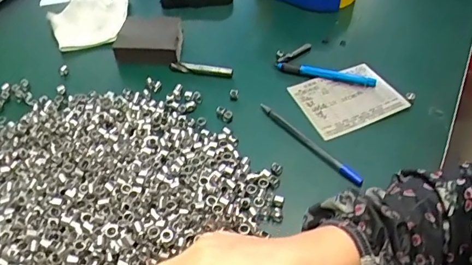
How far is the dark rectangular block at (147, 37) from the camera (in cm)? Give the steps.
Edge pixels: (112, 44), (182, 44)
Physical size ≈ 9.0 cm
Size in the image = 182 - 112 = 70 px
Focal length ≈ 430 px
Depth = focal length · physical size / size in the image = 430 · 9.0 / 70 = 55.3 cm
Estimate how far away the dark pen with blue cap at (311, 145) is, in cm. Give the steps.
Edge pixels: (261, 108), (362, 184)
Physical size ≈ 13.3 cm
Size in the image = √((362 - 261)² + (184 - 108)²) = 126 px
Depth = focal length · physical size / size in the image = 430 · 13.3 / 126 = 45.4 cm
